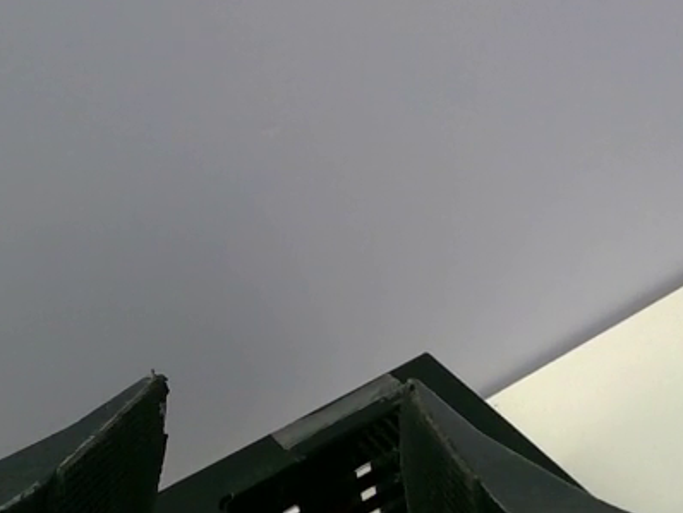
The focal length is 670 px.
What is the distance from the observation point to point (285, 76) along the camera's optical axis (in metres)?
0.249

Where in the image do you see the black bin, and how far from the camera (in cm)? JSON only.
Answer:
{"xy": [326, 496], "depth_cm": 21.5}

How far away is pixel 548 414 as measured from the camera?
0.366 m

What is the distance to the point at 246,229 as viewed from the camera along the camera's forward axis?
0.872 ft

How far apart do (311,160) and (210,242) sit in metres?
0.051

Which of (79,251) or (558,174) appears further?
(558,174)

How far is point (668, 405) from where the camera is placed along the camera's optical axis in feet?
1.176

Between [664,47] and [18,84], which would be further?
[664,47]

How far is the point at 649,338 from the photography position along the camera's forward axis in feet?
1.321

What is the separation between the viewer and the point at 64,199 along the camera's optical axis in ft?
0.740

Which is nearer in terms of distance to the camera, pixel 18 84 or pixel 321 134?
pixel 18 84

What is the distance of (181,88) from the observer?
0.757 feet

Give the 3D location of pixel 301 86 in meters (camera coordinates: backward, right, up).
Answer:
(-0.254, -0.015, 0.062)

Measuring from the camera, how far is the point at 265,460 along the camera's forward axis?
0.202m

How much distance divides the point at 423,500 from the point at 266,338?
186 mm

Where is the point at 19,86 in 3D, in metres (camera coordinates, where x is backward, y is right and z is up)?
(-0.205, -0.099, 0.052)

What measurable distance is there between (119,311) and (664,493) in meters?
0.262

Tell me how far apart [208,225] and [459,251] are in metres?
0.131
